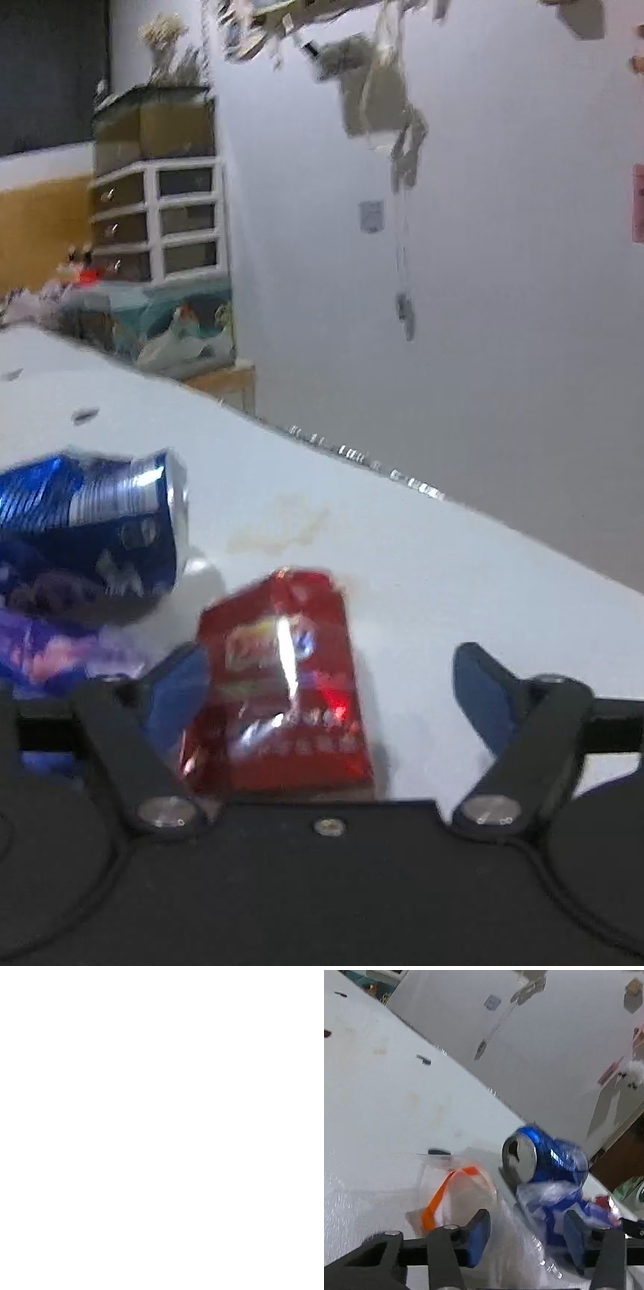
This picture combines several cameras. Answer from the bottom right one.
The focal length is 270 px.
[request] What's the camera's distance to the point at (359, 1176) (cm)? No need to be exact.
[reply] I'd say 17 cm.
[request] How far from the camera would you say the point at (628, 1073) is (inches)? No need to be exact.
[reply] About 31 in.
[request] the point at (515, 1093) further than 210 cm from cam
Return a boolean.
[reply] False
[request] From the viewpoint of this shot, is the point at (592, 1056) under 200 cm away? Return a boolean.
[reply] True
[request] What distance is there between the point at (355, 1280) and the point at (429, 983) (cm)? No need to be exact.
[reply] About 121 cm.
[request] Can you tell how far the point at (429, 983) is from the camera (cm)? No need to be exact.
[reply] Roughly 103 cm.
